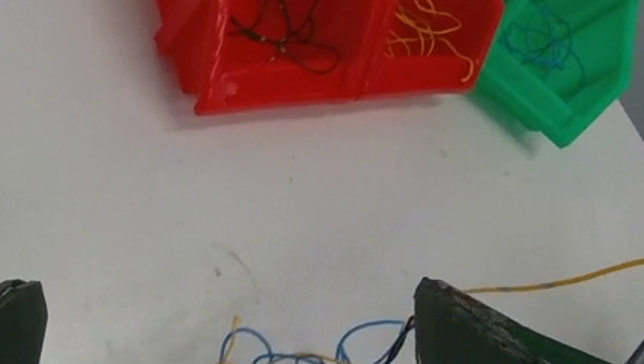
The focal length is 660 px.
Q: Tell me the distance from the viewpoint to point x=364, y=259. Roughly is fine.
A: 43 cm
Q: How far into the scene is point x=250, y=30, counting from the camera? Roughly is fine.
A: 44 cm
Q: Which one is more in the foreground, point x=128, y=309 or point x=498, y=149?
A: Point x=128, y=309
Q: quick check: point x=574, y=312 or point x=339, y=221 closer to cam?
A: Point x=339, y=221
